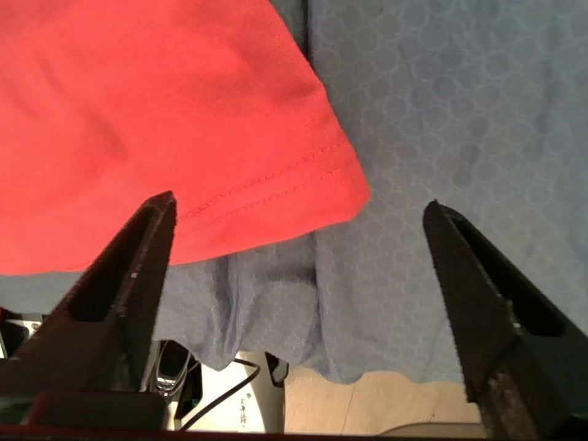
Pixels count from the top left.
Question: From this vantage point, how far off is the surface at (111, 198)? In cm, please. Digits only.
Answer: 15.8

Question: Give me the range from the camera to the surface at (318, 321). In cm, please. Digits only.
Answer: 19.4

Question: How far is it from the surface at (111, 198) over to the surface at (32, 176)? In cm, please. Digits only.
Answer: 3.1

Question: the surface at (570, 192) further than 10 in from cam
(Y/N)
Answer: N.

